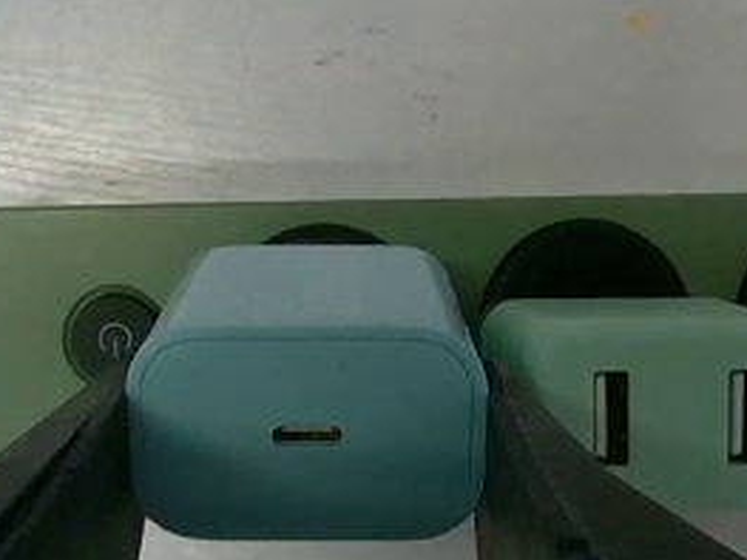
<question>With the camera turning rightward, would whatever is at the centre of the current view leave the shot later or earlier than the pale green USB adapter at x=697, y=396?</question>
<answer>earlier</answer>
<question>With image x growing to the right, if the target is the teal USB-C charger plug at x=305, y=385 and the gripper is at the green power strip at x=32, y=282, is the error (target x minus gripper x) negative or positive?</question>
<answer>positive</answer>
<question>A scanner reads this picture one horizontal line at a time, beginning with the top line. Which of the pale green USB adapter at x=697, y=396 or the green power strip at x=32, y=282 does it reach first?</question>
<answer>the green power strip</answer>
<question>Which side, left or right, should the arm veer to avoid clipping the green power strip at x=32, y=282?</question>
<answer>right</answer>
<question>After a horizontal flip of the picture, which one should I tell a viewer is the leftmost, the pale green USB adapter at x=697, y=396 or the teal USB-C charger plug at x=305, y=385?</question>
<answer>the pale green USB adapter</answer>
